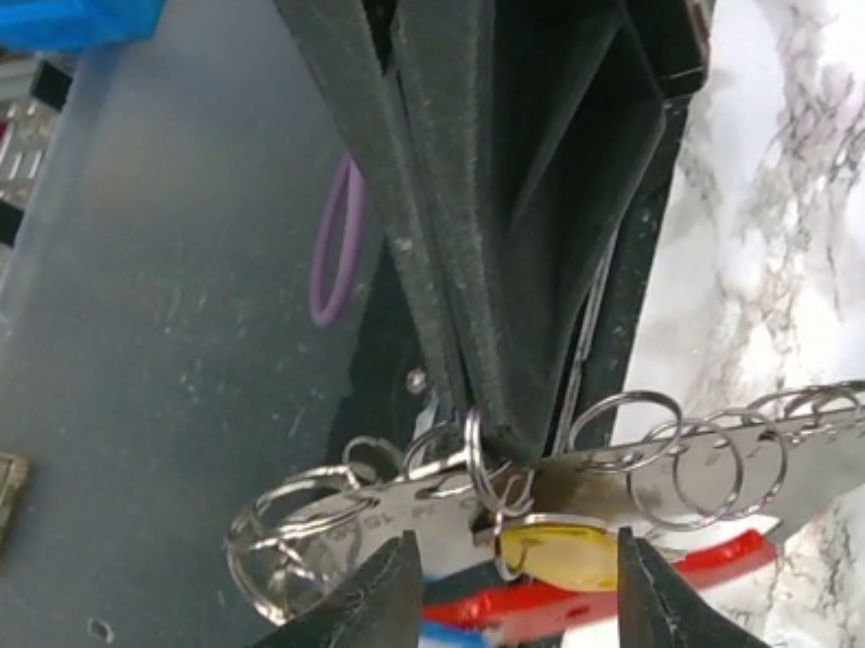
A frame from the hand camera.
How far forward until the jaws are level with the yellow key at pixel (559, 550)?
Depth-wise, along the approach, the yellow key at pixel (559, 550) lies in front of the fingers by 0.007 meters.
